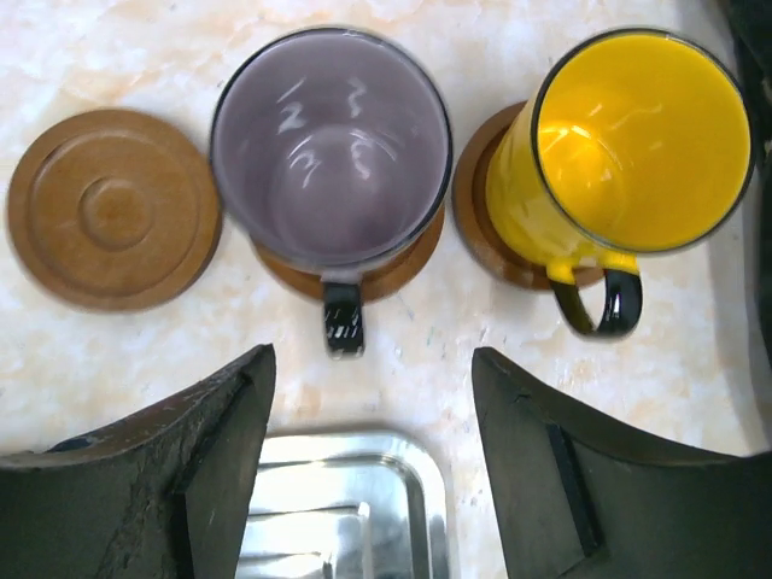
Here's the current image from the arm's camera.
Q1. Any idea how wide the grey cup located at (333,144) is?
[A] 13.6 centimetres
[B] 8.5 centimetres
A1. B

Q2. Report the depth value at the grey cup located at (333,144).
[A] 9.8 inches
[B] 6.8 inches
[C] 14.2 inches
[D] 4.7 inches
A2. A

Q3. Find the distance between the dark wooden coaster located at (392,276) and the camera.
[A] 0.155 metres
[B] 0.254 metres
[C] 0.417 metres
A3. B

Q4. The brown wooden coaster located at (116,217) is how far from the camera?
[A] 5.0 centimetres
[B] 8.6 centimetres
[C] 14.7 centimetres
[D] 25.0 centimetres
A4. D

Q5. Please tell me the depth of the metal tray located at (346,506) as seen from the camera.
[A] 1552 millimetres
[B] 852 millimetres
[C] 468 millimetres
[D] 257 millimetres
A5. D

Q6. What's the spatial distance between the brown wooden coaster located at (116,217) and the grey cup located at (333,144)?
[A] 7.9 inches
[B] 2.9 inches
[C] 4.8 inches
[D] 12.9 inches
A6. C

